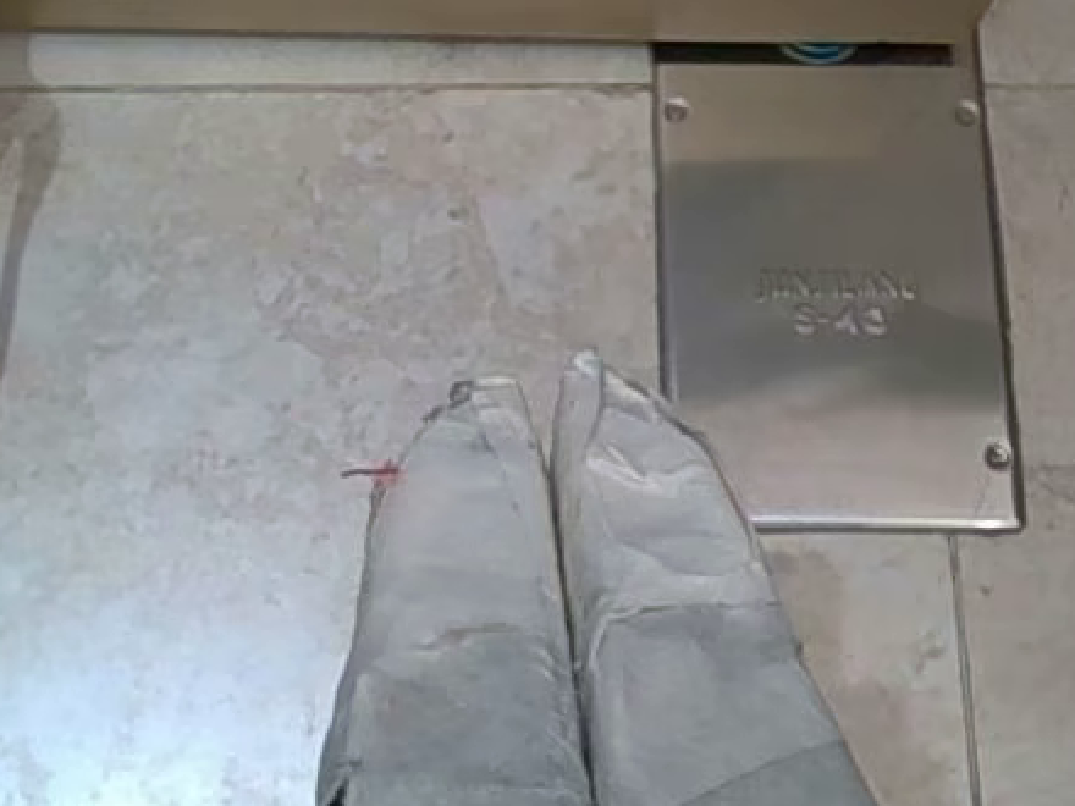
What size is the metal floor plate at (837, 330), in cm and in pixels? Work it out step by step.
Real size ~ 23.3 cm
Endpoints: (829, 58), (843, 532)
Size in the image = sqrt((843 - 829)**2 + (532 - 58)**2) = 474 px
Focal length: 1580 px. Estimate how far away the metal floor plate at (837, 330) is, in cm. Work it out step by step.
Distance from the camera = focal length * real size / size in the image = 1580 * 23.3 / 474 = 77.7 cm
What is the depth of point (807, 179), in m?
0.750
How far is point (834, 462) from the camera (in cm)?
71.9
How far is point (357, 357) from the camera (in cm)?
72.5
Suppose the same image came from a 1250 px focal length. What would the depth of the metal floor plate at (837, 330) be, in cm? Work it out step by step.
Distance from the camera = focal length * real size / size in the image = 1250 * 23.3 / 474 = 61.4 cm
